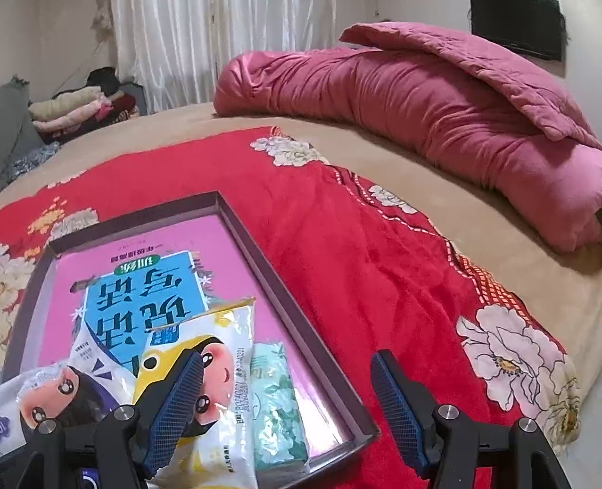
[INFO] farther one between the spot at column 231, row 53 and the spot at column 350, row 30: The spot at column 231, row 53.
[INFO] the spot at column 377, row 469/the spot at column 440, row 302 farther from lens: The spot at column 440, row 302.
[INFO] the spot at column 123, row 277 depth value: 242 mm.
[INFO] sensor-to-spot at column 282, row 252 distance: 267 mm.
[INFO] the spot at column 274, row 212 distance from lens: 341 mm.
